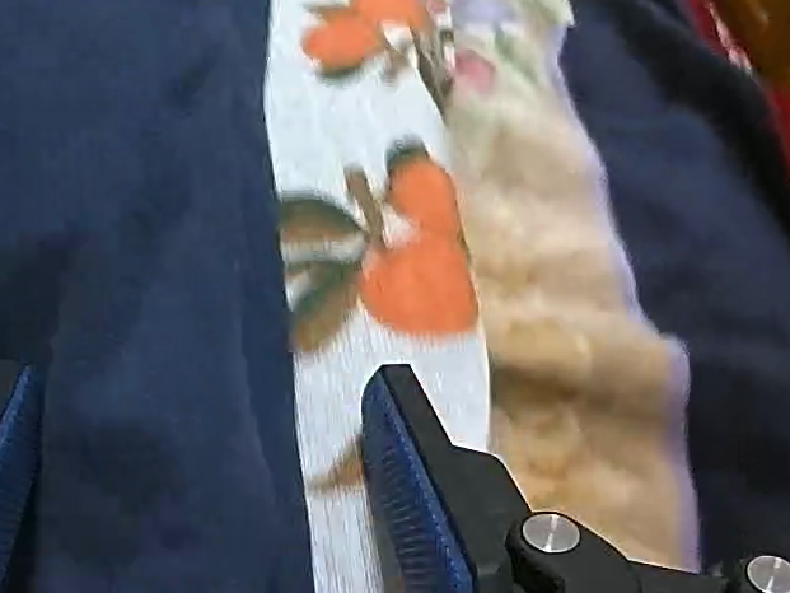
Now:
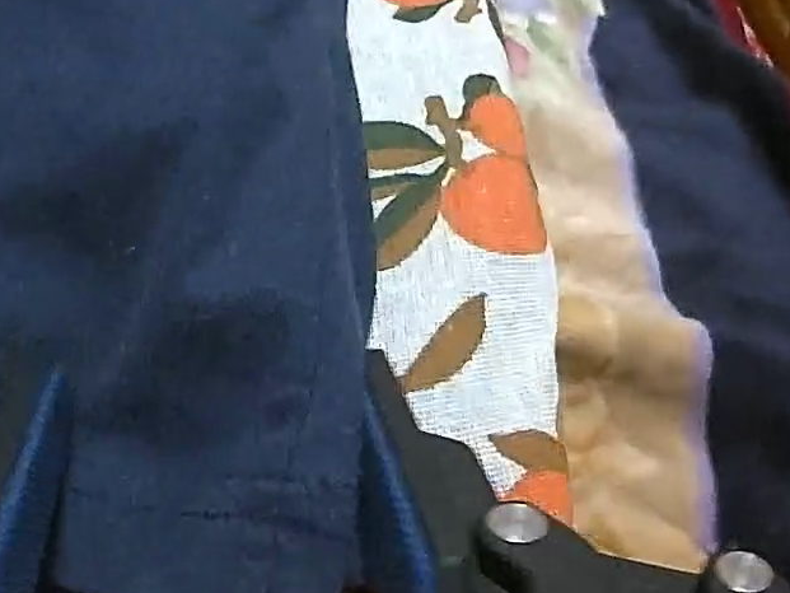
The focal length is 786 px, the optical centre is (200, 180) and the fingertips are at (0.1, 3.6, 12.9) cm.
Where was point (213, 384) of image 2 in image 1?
[114, 503]
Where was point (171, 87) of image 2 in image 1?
[80, 172]
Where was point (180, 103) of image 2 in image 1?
[87, 192]
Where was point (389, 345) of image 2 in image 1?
[311, 440]
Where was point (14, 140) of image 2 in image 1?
out of view
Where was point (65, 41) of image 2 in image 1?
out of view
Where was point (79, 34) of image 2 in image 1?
out of view
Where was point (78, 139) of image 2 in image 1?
out of view
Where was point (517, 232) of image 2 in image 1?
[442, 310]
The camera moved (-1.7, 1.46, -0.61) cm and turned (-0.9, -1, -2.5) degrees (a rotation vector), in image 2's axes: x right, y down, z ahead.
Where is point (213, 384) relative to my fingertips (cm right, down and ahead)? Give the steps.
Same point in image 1: (114, 503)
Lens distortion: too large to triangulate
Estimated depth ~ 11.7 cm
Right of the camera = (x - centre x) * depth / focal length = (213 - 200) * 11.7 / 786 = 0.2 cm
Down from the camera = (y - centre y) * depth / focal length = (384 - 180) * 11.7 / 786 = 3.0 cm
Offset = (right, down, depth) - fingertips = (0.2, 3.0, 11.7) - (0.1, 3.6, 12.9) = (0.1, -0.6, -1.2) cm
Would the fingertips close on that exact spot? yes
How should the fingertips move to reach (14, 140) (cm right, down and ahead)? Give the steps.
Same point in image 1: out of view, so can't triangulate
Estimated depth ~ 14.1 cm
Right of the camera = (x - centre x) * depth / focal length = (14 - 200) * 14.1 / 786 = -3.3 cm
Down from the camera = (y - centre y) * depth / focal length = (140 - 180) * 14.1 / 786 = -0.7 cm
Offset = (right, down, depth) - fingertips = (-3.3, -0.7, 14.1) - (0.1, 3.6, 12.9) = (-3.4, -4.3, 1.2) cm
Would the fingertips close on that exact spot? no
